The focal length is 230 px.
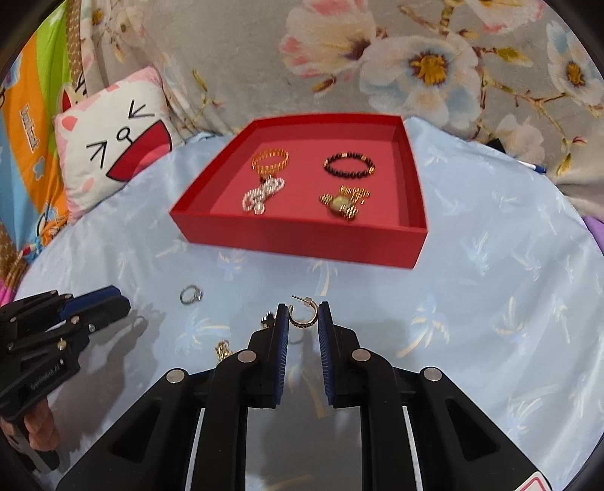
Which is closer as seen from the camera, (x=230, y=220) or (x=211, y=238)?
(x=230, y=220)

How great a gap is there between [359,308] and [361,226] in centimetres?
6.2

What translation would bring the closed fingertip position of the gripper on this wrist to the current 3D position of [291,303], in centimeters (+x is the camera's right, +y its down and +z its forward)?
(-1.0, 0.2, 5.3)

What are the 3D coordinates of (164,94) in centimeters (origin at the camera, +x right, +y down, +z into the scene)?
(-40.2, -46.1, 46.7)

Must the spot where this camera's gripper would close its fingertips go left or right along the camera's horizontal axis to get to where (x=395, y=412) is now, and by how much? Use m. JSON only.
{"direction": "right", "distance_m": 0.024}

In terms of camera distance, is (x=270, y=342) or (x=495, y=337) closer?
(x=270, y=342)

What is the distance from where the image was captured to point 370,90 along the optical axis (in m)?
0.338

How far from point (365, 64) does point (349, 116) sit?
0.121 metres

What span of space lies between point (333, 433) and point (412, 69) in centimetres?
47.6

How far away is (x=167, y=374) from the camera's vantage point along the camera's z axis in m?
0.063

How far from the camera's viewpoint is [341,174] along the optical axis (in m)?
0.280

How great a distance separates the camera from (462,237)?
0.203 meters

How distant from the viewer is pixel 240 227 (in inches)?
7.89

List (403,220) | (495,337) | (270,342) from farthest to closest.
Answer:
1. (403,220)
2. (495,337)
3. (270,342)

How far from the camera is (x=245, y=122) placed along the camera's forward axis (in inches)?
18.89

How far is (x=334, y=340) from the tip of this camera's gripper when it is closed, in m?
0.042

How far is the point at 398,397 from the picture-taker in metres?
0.056

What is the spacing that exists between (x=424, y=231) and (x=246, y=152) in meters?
0.299

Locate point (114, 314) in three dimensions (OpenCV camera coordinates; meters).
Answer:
(-0.137, 0.043, 0.123)

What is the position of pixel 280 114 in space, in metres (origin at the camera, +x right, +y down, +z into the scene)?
(-0.051, -0.306, 0.445)

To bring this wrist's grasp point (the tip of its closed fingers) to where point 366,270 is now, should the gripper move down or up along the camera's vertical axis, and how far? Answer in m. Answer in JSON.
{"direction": "up", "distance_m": 0.022}

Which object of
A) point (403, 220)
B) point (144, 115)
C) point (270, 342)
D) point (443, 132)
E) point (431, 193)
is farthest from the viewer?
point (144, 115)

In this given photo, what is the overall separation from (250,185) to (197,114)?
1.275ft

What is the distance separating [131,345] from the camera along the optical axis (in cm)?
16.0

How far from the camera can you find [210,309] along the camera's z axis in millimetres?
184

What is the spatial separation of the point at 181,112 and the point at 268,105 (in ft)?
0.931

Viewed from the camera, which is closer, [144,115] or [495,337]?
[495,337]
